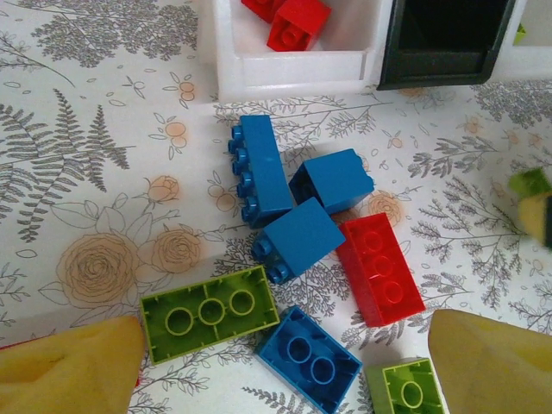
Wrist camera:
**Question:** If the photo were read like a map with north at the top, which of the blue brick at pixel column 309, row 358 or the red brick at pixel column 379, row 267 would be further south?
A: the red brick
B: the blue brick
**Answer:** B

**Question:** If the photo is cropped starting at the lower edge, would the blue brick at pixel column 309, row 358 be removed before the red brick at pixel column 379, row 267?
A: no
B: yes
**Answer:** B

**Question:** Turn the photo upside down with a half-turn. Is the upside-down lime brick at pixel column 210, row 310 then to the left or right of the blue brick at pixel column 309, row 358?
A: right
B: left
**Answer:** A

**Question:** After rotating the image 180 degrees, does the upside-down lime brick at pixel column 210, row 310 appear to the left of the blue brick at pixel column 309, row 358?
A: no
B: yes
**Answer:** A

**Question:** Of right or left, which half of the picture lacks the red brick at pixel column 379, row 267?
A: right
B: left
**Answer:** B

